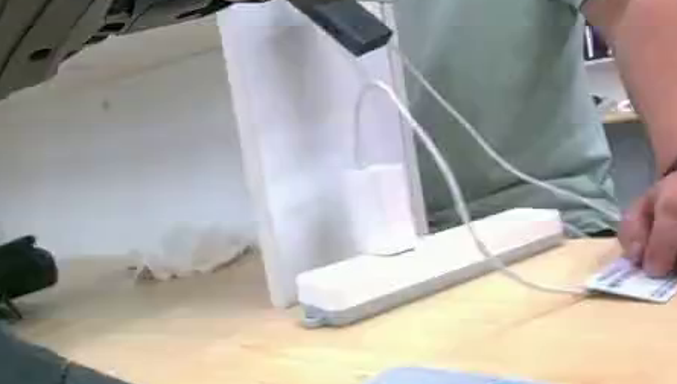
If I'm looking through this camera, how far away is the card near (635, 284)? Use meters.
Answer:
0.385 m
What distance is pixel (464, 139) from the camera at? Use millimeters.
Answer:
741 mm
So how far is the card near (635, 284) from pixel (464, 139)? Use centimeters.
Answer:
37.8 cm
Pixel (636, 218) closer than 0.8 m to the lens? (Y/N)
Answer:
Y
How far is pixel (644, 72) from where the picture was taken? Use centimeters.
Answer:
54.0 cm
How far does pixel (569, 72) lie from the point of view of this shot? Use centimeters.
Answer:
75.6 cm
